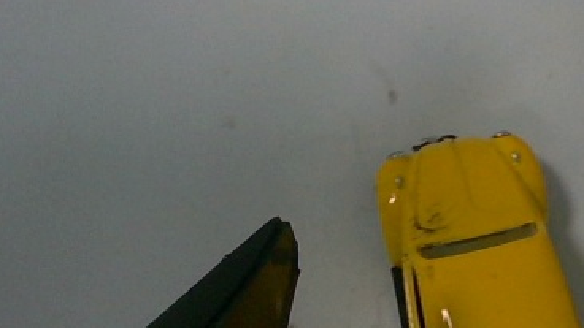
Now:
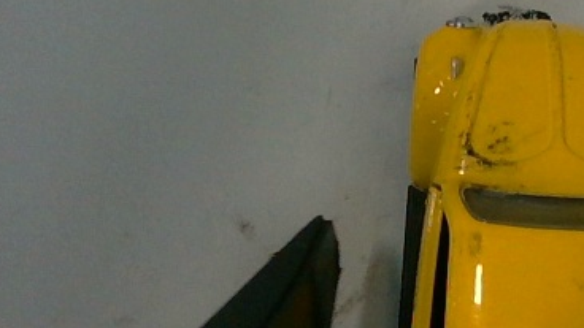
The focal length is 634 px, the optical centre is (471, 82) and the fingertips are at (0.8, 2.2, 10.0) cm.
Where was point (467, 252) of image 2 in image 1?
[427, 277]
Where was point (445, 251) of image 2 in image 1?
[419, 288]
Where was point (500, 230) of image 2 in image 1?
[443, 260]
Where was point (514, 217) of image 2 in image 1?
[450, 253]
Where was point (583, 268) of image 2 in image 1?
[493, 266]
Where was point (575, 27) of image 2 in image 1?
[467, 138]
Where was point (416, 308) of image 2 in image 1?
out of view
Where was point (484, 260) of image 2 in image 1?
[437, 278]
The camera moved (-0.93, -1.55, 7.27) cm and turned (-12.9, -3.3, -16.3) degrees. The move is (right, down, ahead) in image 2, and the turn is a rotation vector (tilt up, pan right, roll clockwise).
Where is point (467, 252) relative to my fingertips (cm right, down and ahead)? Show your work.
In image 1: (427, 277)
Lens distortion: small
Without the rotation = (427, 277) rotated by (12.9, 3.3, 16.3) degrees = (433, 116)
Disparity in y = 116 - 252 = -136 px
Pixels from centre = 116 - 82 = 34 px
Depth = (focal length * move down - pixels from centre * move ahead) / disparity = (634 * (-1.55) - 34 * 7.27) / (-136) = (-982.7 - 247.18) / (-136) = -1229.88 / (-136) = 9.0 cm
Right of the camera = (x - centre x) * depth / focal length = (467 - 471) * 9.0 / 634 = -0.1 cm
Down from the camera = (y - centre y) * depth / focal length = (252 - 82) * 9.0 / 634 = 2.4 cm
Offset = (right, down, depth) - fingertips = (-0.1, 2.4, 9.0) - (0.8, 2.2, 10.0) = (-0.9, 0.2, -1.0) cm
Would the fingertips close on that exact spot? yes
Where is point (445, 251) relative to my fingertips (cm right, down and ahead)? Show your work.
In image 1: (419, 288)
Lens distortion: small
Without the rotation = (419, 288) rotated by (12.9, 3.3, 16.3) degrees = (423, 123)
Disparity in y = 123 - 251 = -128 px
Pixels from centre = 123 - 82 = 41 px
Depth = (focal length * move down - pixels from centre * move ahead) / disparity = (634 * (-1.55) - 41 * 7.27) / (-128) = (-982.7 - 298.07) / (-128) = -1280.77 / (-128) = 10.0 cm
Right of the camera = (x - centre x) * depth / focal length = (445 - 471) * 10.0 / 634 = -0.4 cm
Down from the camera = (y - centre y) * depth / focal length = (251 - 82) * 10.0 / 634 = 2.7 cm
Offset = (right, down, depth) - fingertips = (-0.4, 2.7, 10.0) - (0.8, 2.2, 10.0) = (-1.2, 0.5, 0.0) cm
Would the fingertips close on that exact spot? yes
